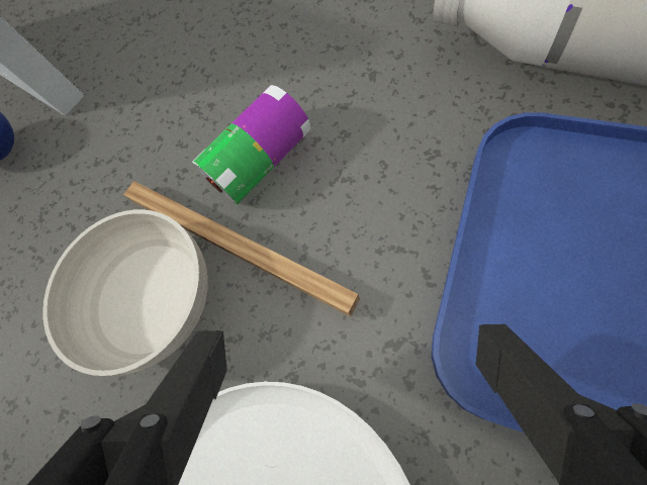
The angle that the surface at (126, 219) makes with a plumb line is 6 deg.
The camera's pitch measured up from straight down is 23 deg.
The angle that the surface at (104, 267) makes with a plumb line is 38 deg.
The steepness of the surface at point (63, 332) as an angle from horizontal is 82 deg.
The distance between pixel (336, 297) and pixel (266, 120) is 10 centimetres.
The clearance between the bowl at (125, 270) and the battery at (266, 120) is 3 centimetres.
